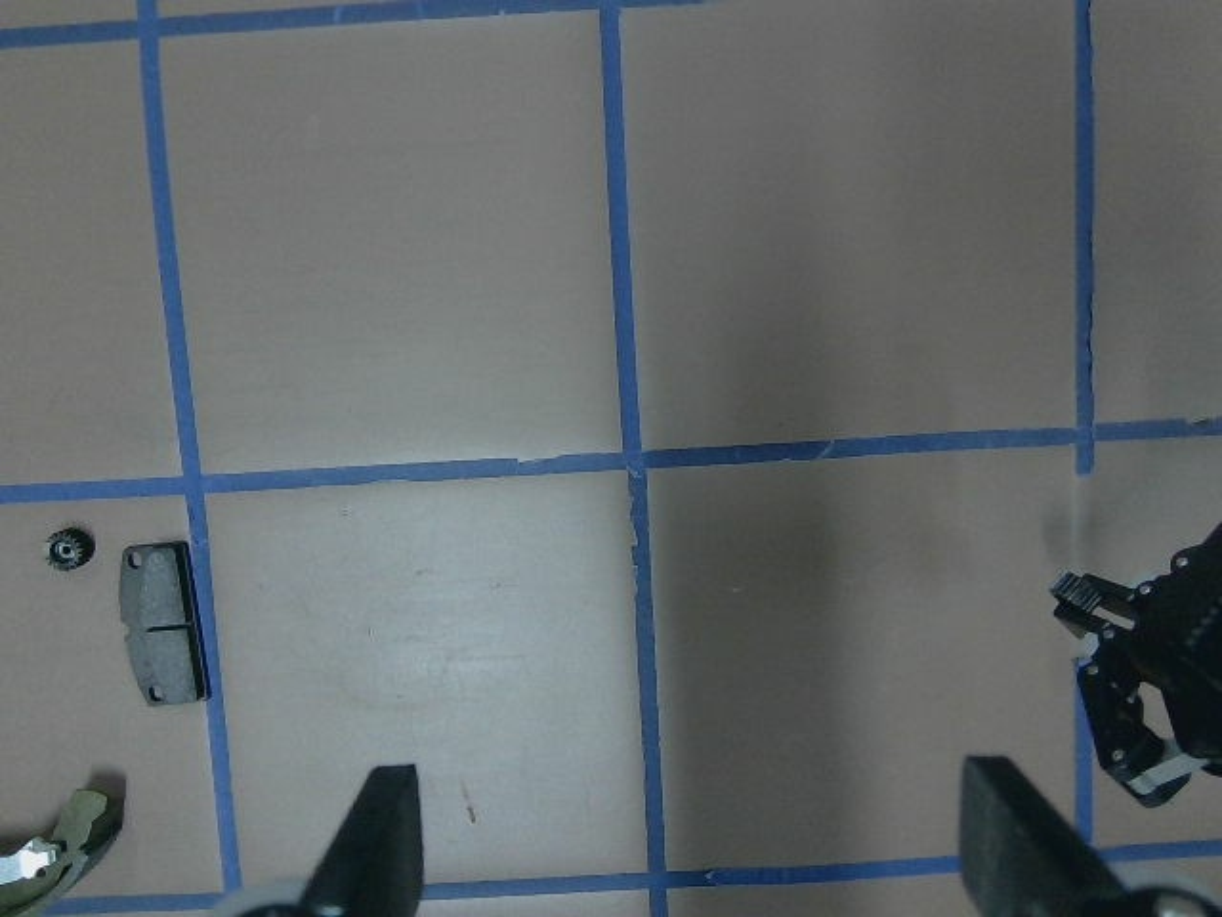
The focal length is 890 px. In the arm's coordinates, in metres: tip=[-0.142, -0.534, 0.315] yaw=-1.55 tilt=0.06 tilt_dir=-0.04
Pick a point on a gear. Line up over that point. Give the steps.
Gear: pixel (69, 549)
Spot straight below the gripper: (642, 535)
Error right in the image ≈ -0.312 m
Error up in the image ≈ -0.002 m
Image right, in the arm's axes = (cos(yaw), sin(yaw)) = (cos(-1.55), sin(-1.55)) = (0.021, -1.000)
Image up, in the arm's axes = (-sin(yaw), cos(yaw)) = (1.000, 0.021)
Move = error right * image right + error up * image up = -0.312 * (0.021, -1.000) + (-0.002) * (1.000, 0.021) = (-0.009, 0.312) m
Target = tip + move = (-0.142, -0.534) + (-0.009, 0.312) = (-0.151, -0.222) m
Distance to move = sqrt((-0.009)^2 + 0.312^2) = 0.312 m
Lined up to begin with (within 0.02 m)? 0.312 >= 0.02, so no
